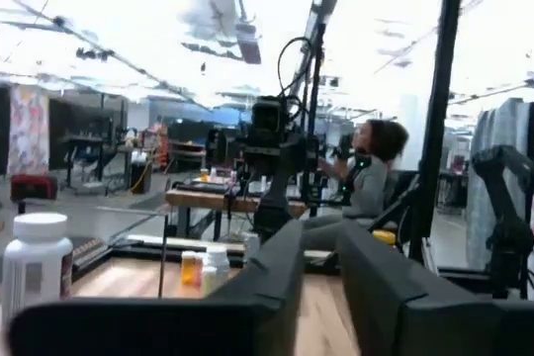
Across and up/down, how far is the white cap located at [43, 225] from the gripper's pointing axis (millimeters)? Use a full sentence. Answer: Aligning the claw with the white cap located at [43, 225] in the gripper frame takes 307mm to the left and 121mm down.
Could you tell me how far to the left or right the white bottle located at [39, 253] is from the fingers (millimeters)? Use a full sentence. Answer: The horizontal offset in the image from the tool tip to the white bottle located at [39, 253] is 307mm to the left.
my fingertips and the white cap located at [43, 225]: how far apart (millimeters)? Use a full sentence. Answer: The white cap located at [43, 225] is located 403mm from the end effector's fingertips.
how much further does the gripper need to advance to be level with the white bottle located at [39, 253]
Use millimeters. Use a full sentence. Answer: Projected onto the approach axis, the distance from the fingertips to the white bottle located at [39, 253] comes to 216mm.
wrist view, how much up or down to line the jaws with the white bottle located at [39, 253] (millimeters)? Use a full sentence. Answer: In the end effector frame, the vertical misalignment between the approach axis and the white bottle located at [39, 253] is 148mm down.
